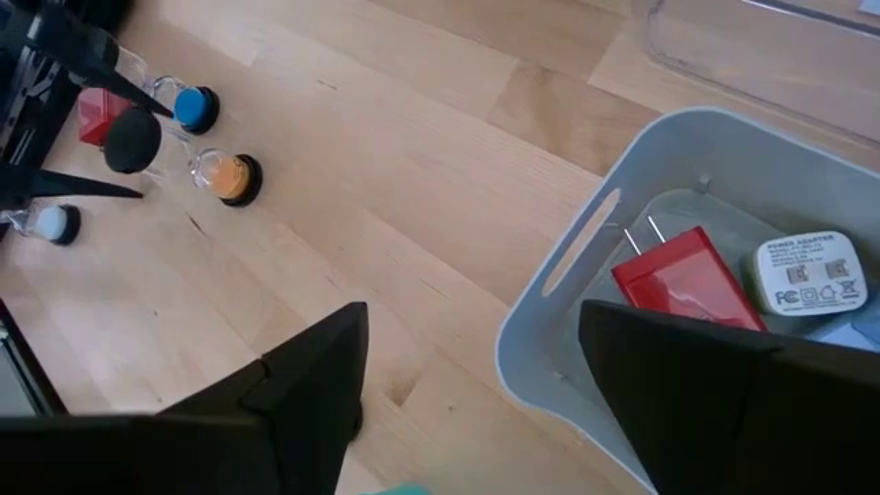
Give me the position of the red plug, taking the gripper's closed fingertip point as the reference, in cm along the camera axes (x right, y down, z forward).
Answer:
10.3, -0.5, 9.7
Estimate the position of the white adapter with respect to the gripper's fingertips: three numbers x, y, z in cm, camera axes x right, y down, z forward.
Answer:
14.0, -0.7, 6.7
